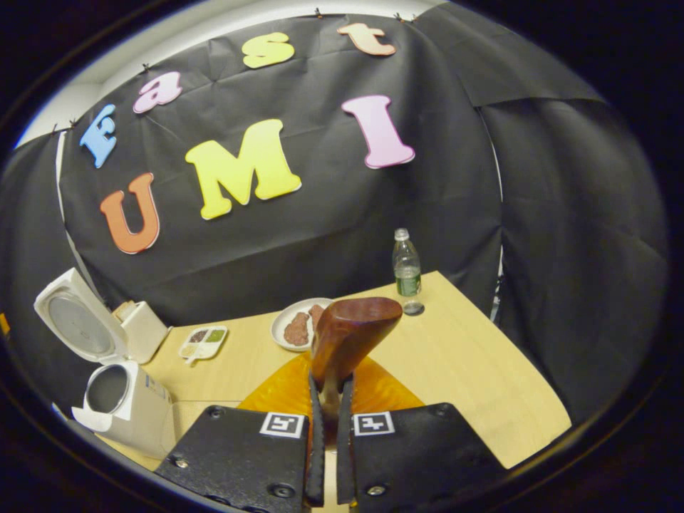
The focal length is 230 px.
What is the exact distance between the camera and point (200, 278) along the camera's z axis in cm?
69.0

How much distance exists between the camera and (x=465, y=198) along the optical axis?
72.9 centimetres

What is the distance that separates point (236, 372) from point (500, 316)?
3.752 ft

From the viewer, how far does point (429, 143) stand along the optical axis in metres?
0.658

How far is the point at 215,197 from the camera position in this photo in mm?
636

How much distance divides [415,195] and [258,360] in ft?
2.354

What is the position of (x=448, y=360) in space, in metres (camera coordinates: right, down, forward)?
(0.205, 0.221, 0.357)

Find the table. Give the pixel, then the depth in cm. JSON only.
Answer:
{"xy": [467, 371], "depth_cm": 31.6}

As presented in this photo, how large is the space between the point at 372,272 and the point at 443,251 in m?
0.283

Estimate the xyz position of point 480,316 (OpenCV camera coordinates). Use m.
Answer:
(0.319, 0.152, 0.436)

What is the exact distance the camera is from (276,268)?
723mm

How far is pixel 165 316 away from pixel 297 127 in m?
0.942

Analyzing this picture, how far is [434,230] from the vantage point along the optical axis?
2.485 ft

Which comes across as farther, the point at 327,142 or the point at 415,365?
the point at 327,142

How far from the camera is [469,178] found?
704 millimetres

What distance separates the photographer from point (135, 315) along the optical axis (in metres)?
0.490

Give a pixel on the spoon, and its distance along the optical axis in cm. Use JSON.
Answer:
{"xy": [350, 338], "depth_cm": 8.1}

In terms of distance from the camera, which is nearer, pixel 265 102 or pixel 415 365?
pixel 415 365

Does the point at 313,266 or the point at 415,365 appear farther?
the point at 313,266
